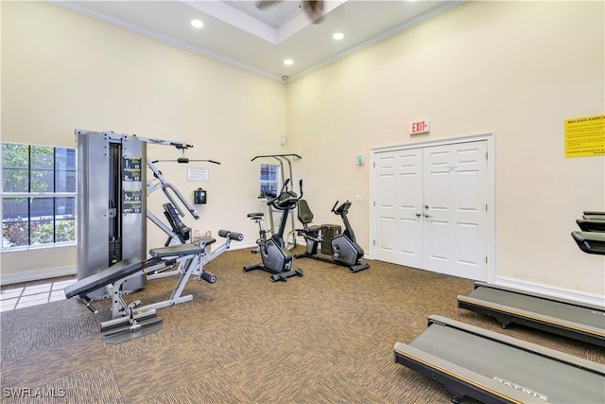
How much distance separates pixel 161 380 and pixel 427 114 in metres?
4.97

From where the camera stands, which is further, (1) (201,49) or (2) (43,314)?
(1) (201,49)

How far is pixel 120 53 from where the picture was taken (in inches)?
189

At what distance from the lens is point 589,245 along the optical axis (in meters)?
1.72

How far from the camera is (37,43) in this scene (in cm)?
411

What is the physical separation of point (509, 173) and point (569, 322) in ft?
6.91

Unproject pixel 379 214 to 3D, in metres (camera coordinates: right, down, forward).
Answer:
(1.51, 0.24, 5.41)

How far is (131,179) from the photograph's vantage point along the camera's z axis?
141 inches

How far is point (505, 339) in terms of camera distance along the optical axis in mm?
2182

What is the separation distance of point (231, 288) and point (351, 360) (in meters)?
2.15

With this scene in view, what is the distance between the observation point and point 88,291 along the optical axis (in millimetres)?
2510

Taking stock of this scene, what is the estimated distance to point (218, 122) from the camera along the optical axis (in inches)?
237

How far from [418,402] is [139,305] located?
289 centimetres

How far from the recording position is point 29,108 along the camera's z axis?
4059mm

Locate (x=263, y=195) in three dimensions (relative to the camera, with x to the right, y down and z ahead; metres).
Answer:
(-0.77, -0.13, 5.43)

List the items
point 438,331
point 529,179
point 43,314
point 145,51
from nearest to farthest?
point 438,331, point 43,314, point 529,179, point 145,51

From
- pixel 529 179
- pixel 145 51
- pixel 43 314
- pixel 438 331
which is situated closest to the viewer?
pixel 438 331

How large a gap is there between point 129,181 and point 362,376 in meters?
3.45

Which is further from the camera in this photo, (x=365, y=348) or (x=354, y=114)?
(x=354, y=114)

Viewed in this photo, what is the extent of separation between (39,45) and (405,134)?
5941 mm

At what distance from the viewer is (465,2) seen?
4.23 metres

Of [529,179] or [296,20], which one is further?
[296,20]

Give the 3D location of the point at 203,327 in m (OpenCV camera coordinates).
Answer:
(-0.98, 1.25, 2.74)
